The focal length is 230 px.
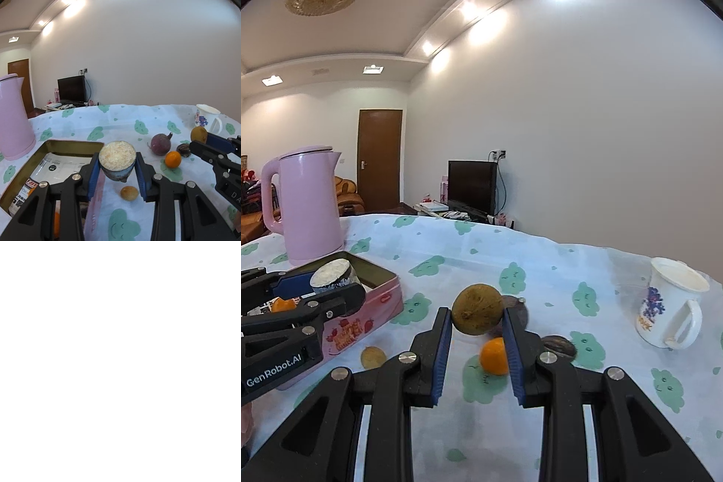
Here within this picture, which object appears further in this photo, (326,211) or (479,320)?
(326,211)

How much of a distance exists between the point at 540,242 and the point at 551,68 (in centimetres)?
155.8

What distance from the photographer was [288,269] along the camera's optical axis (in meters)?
0.321

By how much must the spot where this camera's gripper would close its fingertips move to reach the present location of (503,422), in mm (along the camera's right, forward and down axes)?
(21, 10, 96)

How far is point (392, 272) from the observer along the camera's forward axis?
0.868 ft

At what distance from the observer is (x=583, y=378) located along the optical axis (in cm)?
6.5

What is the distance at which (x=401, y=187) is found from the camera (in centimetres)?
427.1

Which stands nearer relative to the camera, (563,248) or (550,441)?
(550,441)

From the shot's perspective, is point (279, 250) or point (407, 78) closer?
point (279, 250)

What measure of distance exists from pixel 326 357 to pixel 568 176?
1.474m

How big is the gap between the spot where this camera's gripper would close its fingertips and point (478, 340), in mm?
120

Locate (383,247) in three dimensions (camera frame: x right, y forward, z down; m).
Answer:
(-0.197, 0.427, 0.011)

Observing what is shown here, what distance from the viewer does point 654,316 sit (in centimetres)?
21.3

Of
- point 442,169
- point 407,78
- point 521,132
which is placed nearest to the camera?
point 521,132

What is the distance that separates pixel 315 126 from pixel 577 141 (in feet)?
13.927

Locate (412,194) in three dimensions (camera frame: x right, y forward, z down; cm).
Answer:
(-120.2, 376.6, -82.9)

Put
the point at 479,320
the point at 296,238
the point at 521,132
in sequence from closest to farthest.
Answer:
the point at 479,320, the point at 296,238, the point at 521,132

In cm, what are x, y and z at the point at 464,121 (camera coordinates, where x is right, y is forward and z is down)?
(-18.5, 222.8, -129.6)

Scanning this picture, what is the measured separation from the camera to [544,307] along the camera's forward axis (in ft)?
0.977

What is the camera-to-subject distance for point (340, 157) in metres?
3.425

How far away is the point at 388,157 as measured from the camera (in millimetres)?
3958

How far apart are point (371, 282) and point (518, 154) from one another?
1.608 meters

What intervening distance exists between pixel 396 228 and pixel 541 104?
4.852 feet

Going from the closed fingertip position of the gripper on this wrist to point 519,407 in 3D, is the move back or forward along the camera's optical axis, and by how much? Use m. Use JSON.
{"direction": "forward", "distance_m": 0.025}

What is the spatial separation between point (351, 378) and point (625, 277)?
15.19 inches

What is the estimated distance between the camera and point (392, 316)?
0.819 ft

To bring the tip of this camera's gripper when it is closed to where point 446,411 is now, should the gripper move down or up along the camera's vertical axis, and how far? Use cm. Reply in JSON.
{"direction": "down", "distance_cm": 9.0}
